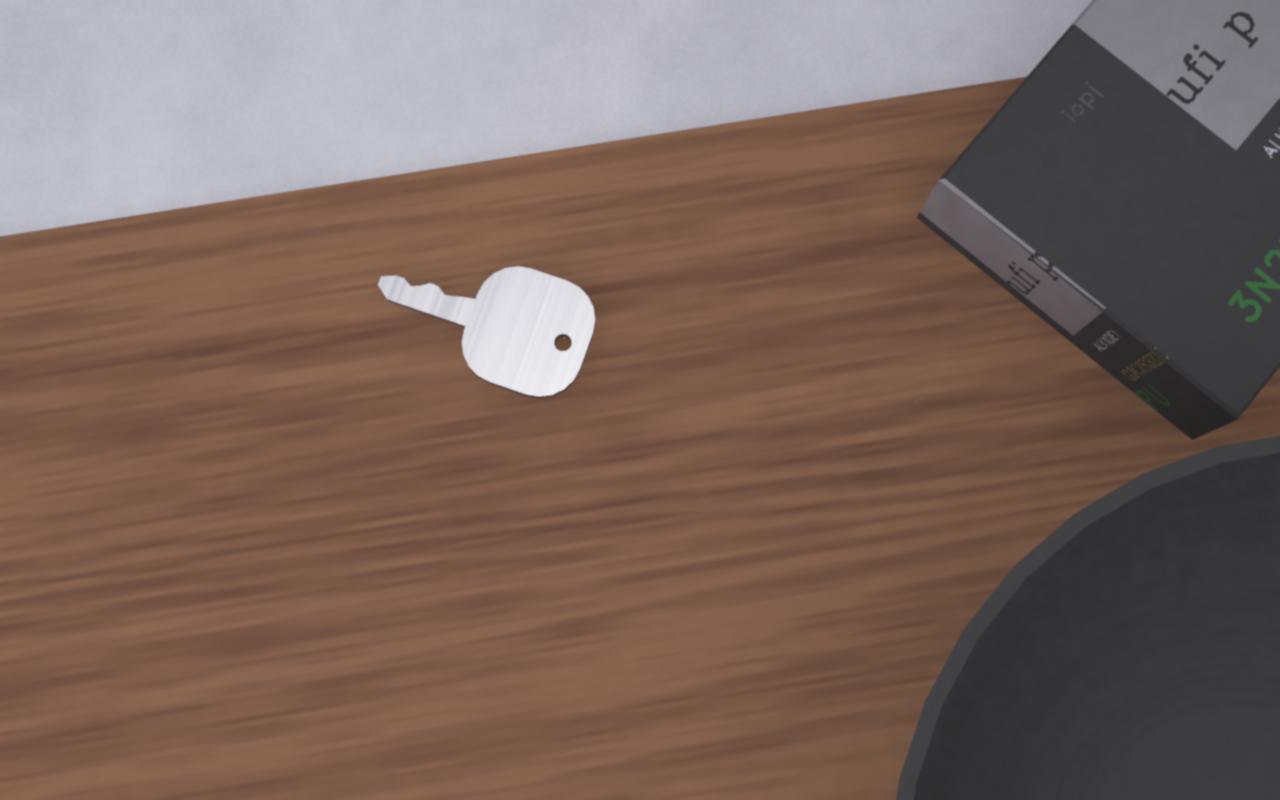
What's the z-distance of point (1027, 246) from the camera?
Point (1027, 246) sits about 34.3 cm away.
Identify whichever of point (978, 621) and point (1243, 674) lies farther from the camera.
Point (1243, 674) sits farther back.
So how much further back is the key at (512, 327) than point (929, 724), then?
Close to 7.1 cm.
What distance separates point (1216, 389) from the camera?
33.8 cm from the camera.
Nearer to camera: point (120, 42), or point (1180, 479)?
The closer one is point (1180, 479).
